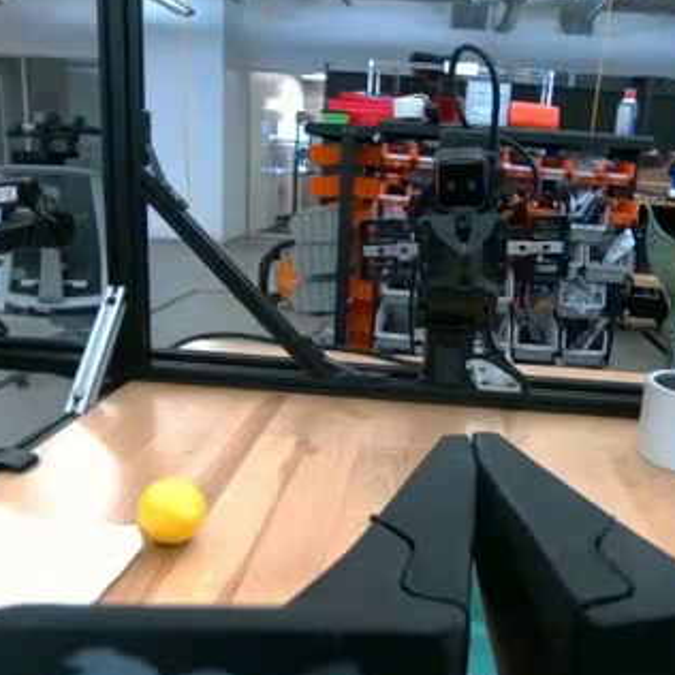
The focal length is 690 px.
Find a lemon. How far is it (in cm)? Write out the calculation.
Location: (171, 507)
Edge pixels: (137, 511), (206, 511)
Apparent size = 206 - 137 = 69 px
Actual size ≈ 4.3 cm
Distance = focal length · actual size / apparent size = 690 · 4.3 / 69 = 43.0 cm
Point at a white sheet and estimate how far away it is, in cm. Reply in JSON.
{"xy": [16, 556], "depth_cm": 41.7}
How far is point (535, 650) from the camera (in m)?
0.070
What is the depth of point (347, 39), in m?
4.618
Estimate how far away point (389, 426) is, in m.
0.677
